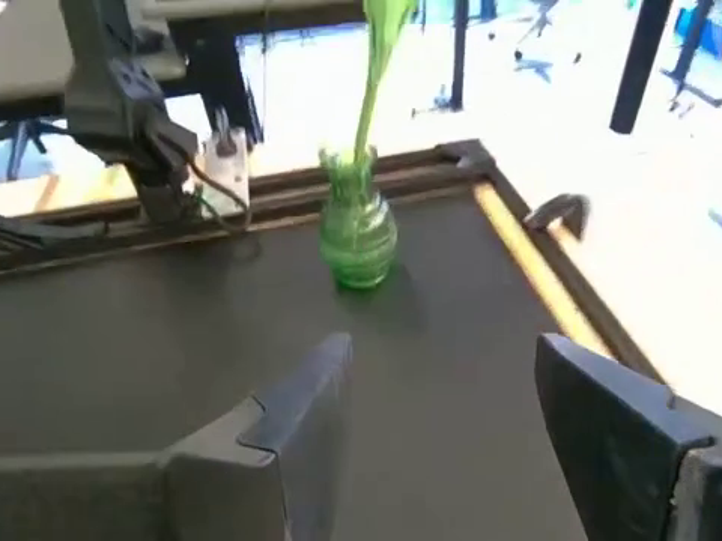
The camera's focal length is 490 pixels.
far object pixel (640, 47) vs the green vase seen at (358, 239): Pixel (640, 47)
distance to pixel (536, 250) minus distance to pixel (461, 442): 5.7in
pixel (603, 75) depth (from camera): 112.7in
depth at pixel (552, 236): 19.7in
